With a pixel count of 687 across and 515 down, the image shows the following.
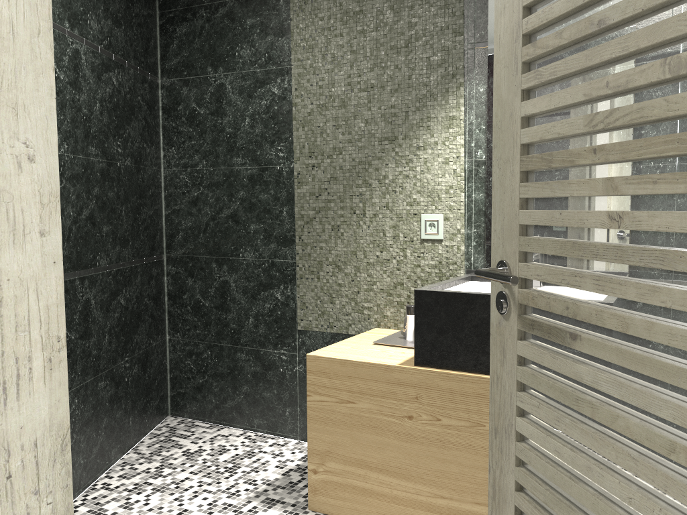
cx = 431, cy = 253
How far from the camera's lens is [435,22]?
2.96m

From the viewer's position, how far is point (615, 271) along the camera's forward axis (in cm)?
117

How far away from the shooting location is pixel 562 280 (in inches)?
51.0

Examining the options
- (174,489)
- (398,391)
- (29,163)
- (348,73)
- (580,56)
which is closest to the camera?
(29,163)

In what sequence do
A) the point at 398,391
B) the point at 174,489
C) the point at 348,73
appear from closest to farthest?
1. the point at 398,391
2. the point at 174,489
3. the point at 348,73

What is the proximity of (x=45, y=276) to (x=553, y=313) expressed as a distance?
3.27ft

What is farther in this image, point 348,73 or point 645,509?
point 348,73

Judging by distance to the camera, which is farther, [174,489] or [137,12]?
[137,12]

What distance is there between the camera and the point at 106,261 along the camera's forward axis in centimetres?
307

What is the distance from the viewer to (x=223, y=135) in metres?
3.56

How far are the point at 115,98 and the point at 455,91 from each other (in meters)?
1.84

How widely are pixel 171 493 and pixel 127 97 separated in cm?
215

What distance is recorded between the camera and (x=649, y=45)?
1.04 meters

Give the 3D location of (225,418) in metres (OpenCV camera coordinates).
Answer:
(-1.31, 1.05, 3.71)

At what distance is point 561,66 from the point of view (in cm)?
128

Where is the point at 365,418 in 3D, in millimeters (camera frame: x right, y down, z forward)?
(-284, 717, 2535)

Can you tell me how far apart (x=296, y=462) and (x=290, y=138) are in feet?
5.94

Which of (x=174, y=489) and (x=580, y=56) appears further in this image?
(x=174, y=489)

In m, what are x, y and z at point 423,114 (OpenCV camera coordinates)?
(-0.04, -0.72, 3.02)

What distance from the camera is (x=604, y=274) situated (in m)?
1.20

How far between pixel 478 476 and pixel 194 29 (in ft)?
10.1

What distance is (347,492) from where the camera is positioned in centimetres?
260

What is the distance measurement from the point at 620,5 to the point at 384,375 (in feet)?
5.86
